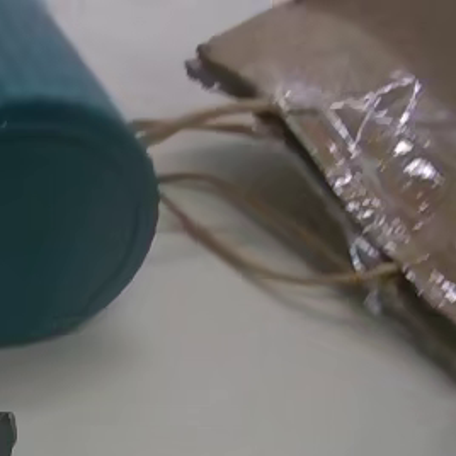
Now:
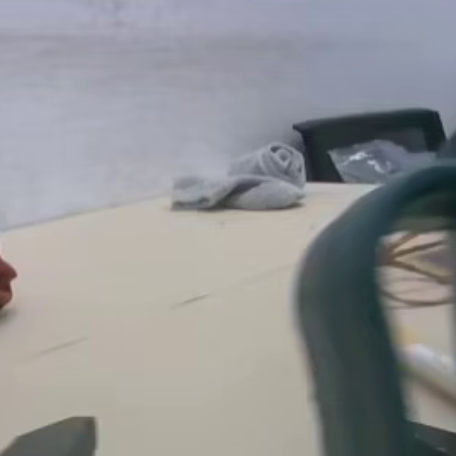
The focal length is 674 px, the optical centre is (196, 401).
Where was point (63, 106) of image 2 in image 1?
out of view
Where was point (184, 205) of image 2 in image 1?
out of view
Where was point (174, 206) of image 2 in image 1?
out of view
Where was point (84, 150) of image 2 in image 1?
out of view
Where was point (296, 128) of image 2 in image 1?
out of view
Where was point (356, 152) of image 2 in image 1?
out of view
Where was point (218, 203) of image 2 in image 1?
out of view
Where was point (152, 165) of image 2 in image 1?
out of view
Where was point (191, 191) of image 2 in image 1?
out of view
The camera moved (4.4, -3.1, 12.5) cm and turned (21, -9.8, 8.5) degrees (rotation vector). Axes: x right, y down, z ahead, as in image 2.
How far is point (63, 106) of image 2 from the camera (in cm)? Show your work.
In image 1: out of view, so can't triangulate
Depth by eye ≈ 77.5 cm
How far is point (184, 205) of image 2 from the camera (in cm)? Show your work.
In image 1: out of view, so can't triangulate
Depth by eye ≈ 74.3 cm
